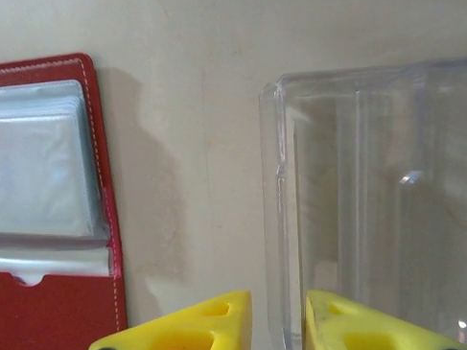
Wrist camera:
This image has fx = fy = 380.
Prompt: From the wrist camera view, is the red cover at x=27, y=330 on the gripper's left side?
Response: yep

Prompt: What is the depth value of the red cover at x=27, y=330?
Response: Depth: 188 millimetres.

